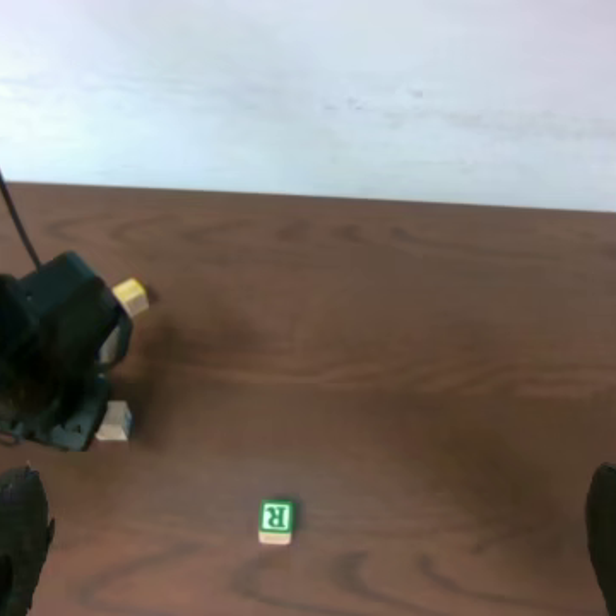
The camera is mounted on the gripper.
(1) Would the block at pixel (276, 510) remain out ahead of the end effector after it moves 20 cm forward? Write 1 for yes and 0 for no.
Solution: 1
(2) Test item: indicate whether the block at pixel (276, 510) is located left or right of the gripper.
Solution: My answer: left.
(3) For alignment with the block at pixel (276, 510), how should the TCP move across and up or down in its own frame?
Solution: Move 3.1 cm left and 31.6 cm down.
